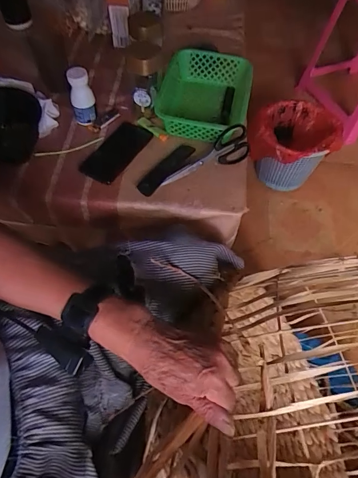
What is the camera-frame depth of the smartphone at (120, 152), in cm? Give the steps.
Edges: (90, 178), (141, 126)
Actual size parallel to the image plane ~ 14.9 cm
Size in the image = sqrt((141 - 90)**2 + (178 - 126)**2) = 73 px
Focal length ~ 340 px
Distance = focal length * actual size / size in the image = 340 * 14.9 / 73 = 69.4 cm
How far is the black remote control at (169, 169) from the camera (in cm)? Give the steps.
Edges: (139, 192), (193, 147)
Actual size parallel to the image plane ~ 13.7 cm
Size in the image = sqrt((193 - 139)**2 + (192 - 147)**2) = 70 px
Distance = focal length * actual size / size in the image = 340 * 13.7 / 70 = 66.5 cm
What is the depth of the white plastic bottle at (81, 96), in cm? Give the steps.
Edges: (73, 66), (89, 125)
Actual size parallel to the image plane ~ 12.4 cm
Size in the image = sqrt((89 - 73)**2 + (125 - 66)**2) = 61 px
Distance = focal length * actual size / size in the image = 340 * 12.4 / 61 = 69.1 cm
